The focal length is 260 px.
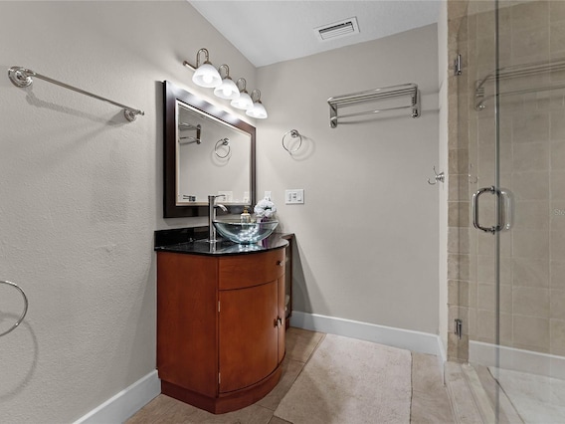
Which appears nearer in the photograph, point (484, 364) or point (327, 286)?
point (484, 364)

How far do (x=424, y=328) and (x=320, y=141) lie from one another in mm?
1591

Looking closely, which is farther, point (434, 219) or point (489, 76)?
point (434, 219)

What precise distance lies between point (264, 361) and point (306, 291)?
889 millimetres

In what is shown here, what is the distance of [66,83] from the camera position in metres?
1.01

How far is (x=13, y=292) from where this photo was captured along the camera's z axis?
2.88 ft

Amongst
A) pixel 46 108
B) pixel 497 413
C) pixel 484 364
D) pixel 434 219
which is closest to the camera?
pixel 46 108

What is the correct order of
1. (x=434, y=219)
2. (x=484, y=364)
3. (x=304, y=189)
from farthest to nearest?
(x=304, y=189) > (x=434, y=219) > (x=484, y=364)

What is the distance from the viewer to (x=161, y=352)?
140 centimetres

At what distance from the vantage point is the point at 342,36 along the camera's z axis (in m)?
2.00

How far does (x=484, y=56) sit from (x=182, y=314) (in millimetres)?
2142

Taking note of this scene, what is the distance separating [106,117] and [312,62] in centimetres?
170

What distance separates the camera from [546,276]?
4.56 ft

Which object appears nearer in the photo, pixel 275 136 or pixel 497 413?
pixel 497 413

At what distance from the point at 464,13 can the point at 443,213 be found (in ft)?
3.72

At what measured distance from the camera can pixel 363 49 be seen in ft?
6.79

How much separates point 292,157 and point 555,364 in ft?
6.51

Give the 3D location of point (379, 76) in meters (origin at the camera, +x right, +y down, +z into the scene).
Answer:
(0.73, -1.02, 2.03)

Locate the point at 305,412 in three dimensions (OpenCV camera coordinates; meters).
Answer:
(0.11, 1.00, 1.33)

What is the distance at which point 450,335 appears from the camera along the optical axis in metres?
1.56

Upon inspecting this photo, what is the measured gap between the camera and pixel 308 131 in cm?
223

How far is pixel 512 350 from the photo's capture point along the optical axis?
1.42 meters

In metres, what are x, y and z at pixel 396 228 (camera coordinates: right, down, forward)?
(0.84, 0.12, 1.99)
